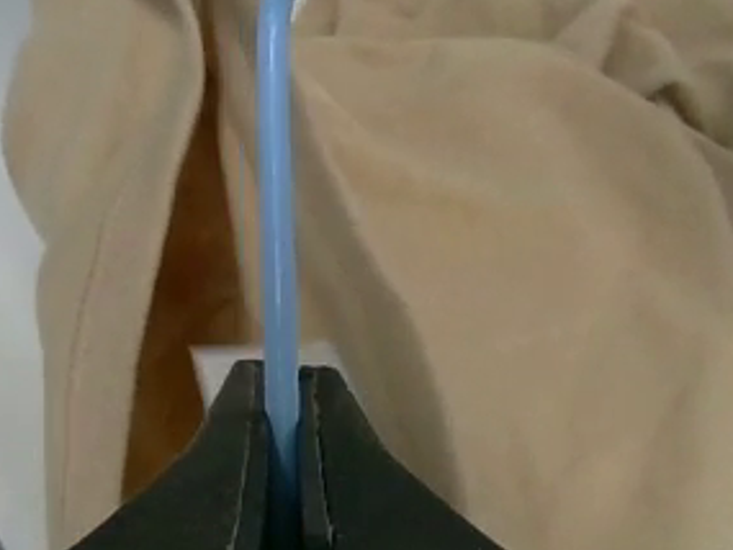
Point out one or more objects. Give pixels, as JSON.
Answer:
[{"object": "thin light-blue wire hanger", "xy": [281, 124]}]

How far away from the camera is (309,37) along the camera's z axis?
0.41m

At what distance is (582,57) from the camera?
13.39 inches

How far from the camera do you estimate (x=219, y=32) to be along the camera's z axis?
19.0 centimetres

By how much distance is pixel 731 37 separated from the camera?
1.186 ft

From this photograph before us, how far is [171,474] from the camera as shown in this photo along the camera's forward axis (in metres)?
0.10

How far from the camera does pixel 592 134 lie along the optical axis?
334 millimetres

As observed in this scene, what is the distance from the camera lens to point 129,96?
0.20 m
